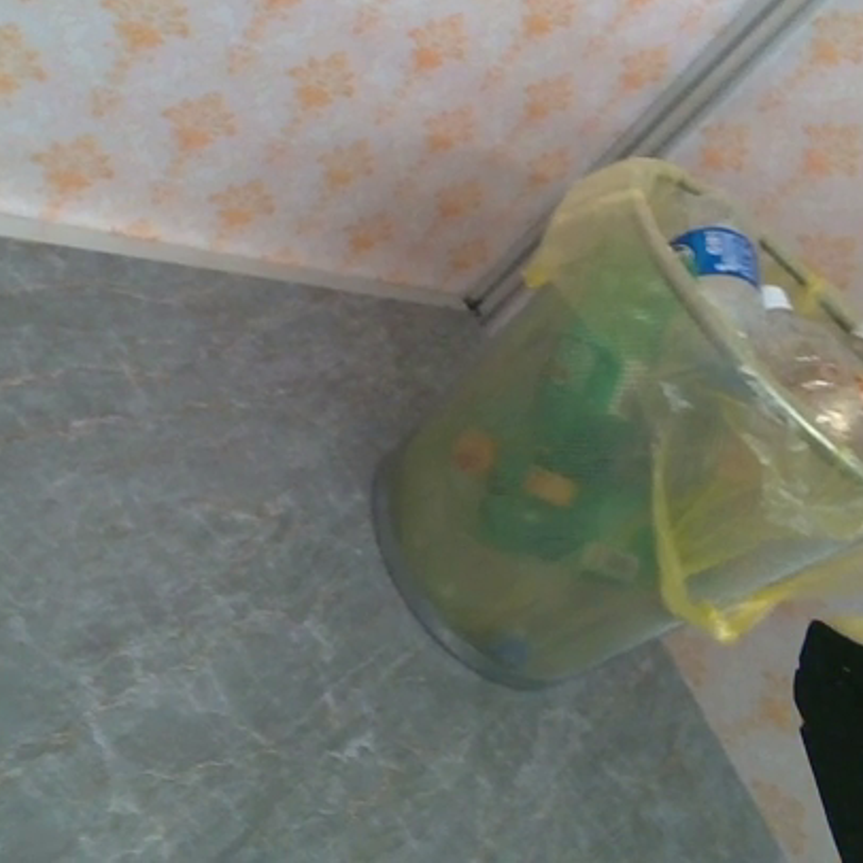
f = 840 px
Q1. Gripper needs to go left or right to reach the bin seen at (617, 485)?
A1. right

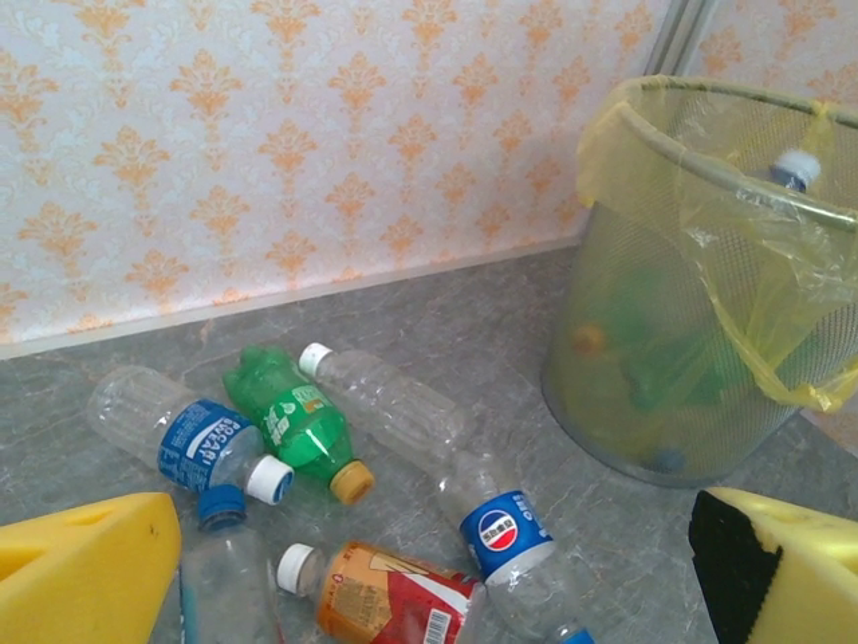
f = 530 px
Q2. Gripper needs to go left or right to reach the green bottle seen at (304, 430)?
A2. left

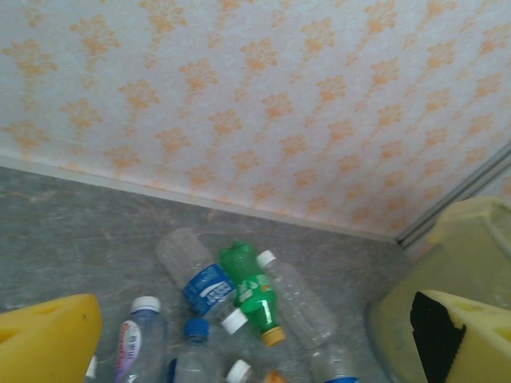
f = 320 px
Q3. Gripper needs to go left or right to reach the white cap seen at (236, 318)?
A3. left

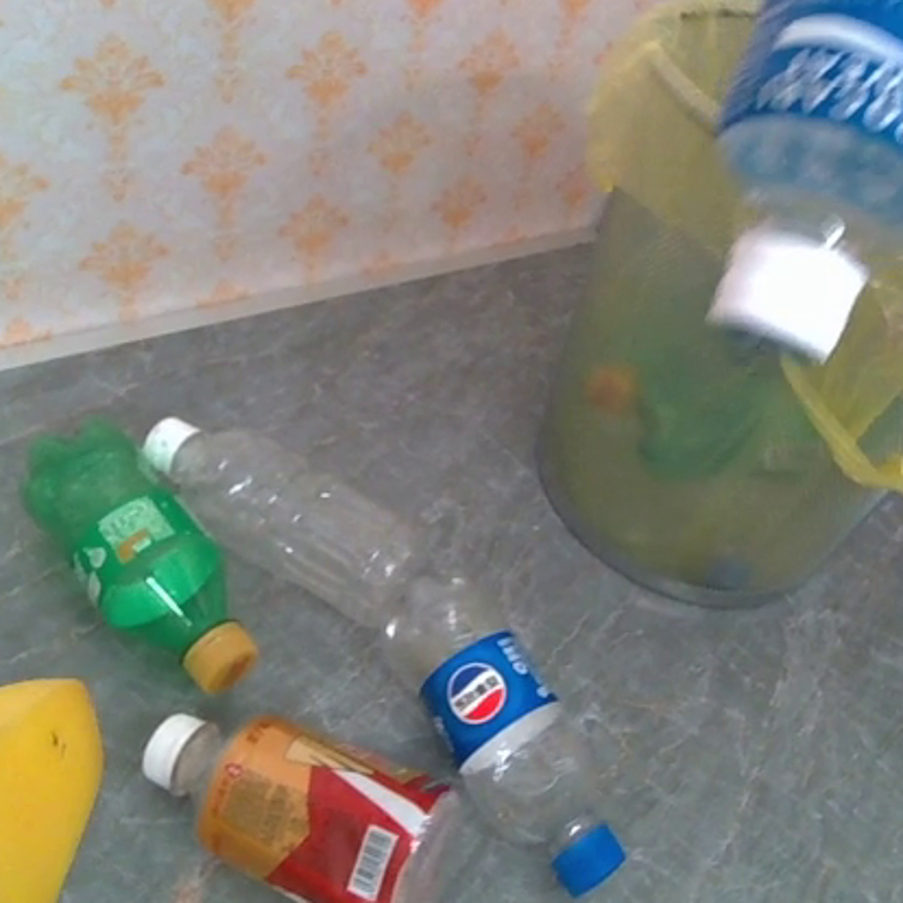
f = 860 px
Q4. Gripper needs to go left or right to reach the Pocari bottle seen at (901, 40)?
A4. right

